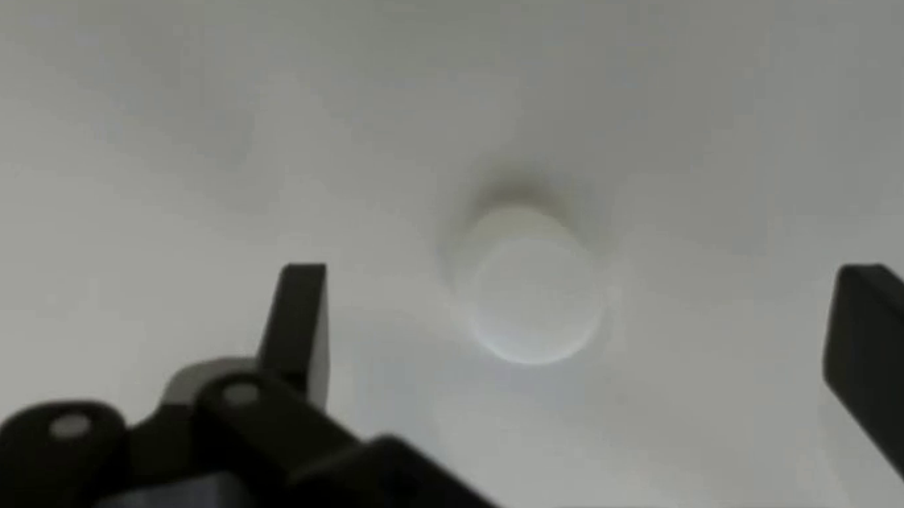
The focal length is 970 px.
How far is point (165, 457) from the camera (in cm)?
11.2
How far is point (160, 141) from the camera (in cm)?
17.5
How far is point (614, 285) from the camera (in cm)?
17.7
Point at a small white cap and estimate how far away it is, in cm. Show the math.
Position in the image: (535, 300)
Opposite edges: (512, 204), (541, 364)
Size in the image = sqrt((541 - 512)**2 + (364 - 204)**2) = 163 px
Physical size ~ 3.0 cm
Depth = focal length * physical size / size in the image = 970 * 3.0 / 163 = 17.9 cm
